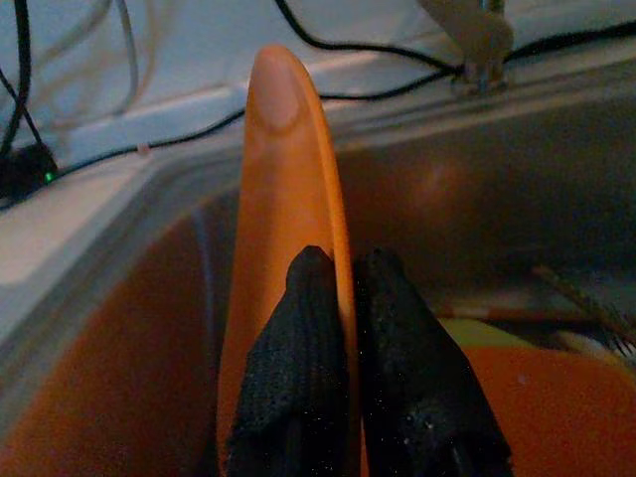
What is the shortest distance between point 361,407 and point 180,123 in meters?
0.34

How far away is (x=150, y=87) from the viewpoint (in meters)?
0.35

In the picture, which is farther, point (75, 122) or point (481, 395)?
point (75, 122)

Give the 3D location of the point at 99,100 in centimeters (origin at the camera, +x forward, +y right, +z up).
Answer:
(35.8, -19.6, 12.1)

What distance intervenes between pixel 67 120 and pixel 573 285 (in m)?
0.46

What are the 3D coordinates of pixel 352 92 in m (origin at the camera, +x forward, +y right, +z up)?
(0.327, 0.030, 0.116)

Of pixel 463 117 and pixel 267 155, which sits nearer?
pixel 267 155

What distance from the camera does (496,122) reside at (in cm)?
26.5

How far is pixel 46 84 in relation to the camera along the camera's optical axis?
34.6 centimetres

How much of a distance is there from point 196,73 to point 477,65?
22.9cm

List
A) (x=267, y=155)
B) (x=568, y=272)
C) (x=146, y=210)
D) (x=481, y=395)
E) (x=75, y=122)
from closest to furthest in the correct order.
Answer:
(x=481, y=395), (x=267, y=155), (x=146, y=210), (x=568, y=272), (x=75, y=122)

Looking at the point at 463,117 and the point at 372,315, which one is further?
the point at 463,117

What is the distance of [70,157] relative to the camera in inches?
14.76

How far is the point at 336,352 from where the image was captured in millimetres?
65

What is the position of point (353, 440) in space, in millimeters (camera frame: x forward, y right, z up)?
(65, 6, -34)

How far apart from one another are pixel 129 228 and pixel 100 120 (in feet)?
0.60

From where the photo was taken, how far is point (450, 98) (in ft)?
0.94

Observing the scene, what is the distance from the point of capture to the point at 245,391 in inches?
2.40

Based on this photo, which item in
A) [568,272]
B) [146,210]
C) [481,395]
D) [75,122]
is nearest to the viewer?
[481,395]

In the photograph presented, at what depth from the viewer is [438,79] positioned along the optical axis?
31.7 cm

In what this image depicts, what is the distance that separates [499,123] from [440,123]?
0.126 feet

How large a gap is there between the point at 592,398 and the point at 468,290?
12.2 cm

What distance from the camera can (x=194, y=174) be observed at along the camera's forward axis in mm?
291
